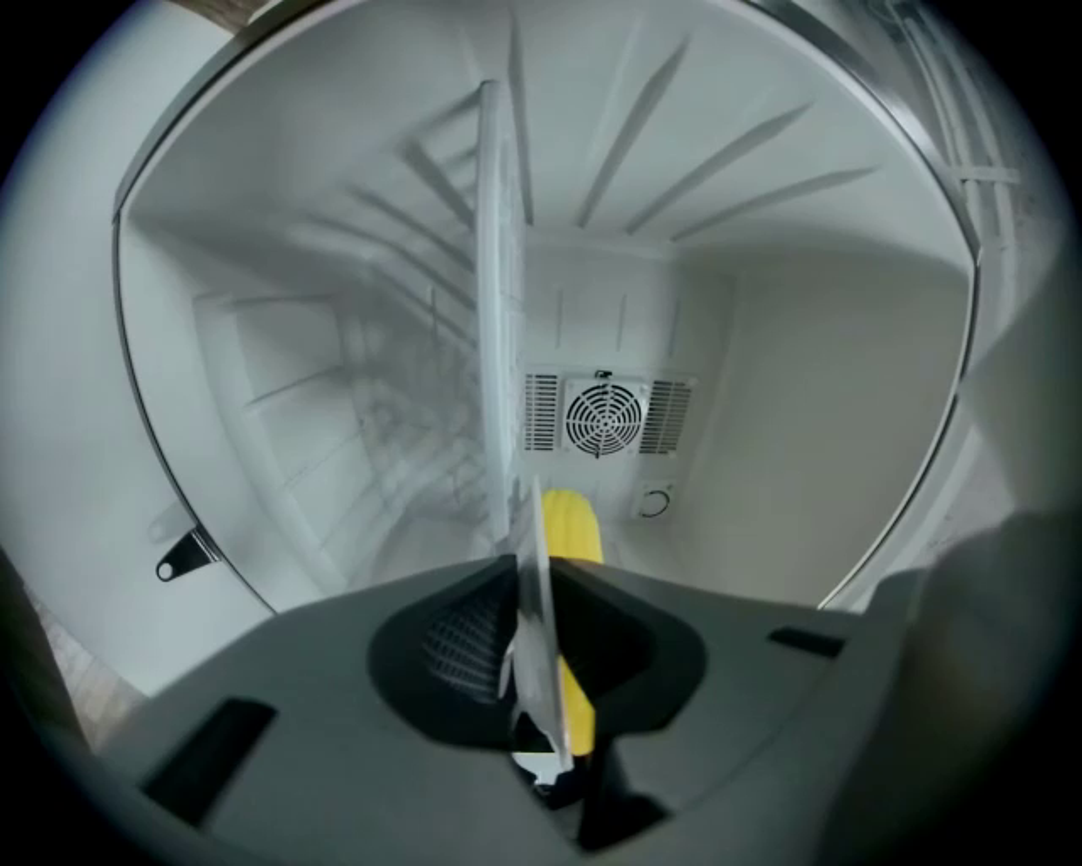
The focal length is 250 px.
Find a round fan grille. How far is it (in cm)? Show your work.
Pixel: (606, 413)
Edges: (570, 436), (638, 402)
Size in pixels = √((638 - 570)² + (436 - 402)²) = 76 px
True size ≈ 8.0 cm
Depth = focal length × true size / size in pixels = 250 × 8.0 / 76 = 26.3 cm
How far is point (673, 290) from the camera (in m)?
0.208
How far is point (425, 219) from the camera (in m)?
0.154
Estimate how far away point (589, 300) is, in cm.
21.6
